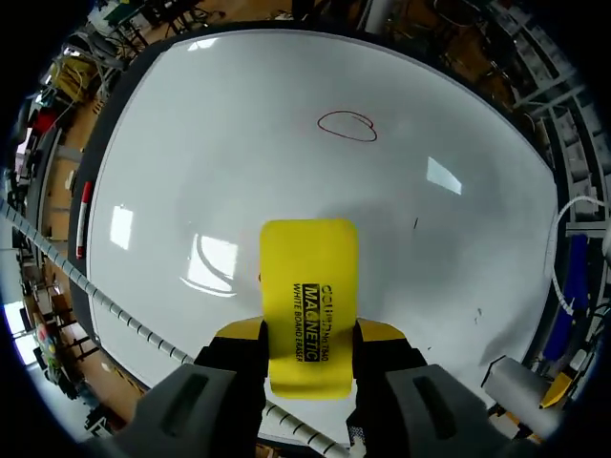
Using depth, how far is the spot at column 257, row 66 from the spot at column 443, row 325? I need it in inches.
14.8 inches
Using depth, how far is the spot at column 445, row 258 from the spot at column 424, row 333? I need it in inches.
3.3 inches
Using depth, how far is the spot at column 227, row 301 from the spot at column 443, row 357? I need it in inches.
10.3 inches
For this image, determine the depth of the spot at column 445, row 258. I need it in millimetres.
The depth is 175 millimetres.
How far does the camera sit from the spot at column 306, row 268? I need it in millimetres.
About 90 millimetres from the camera.
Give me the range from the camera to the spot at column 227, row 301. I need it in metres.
Roughly 0.175 metres.
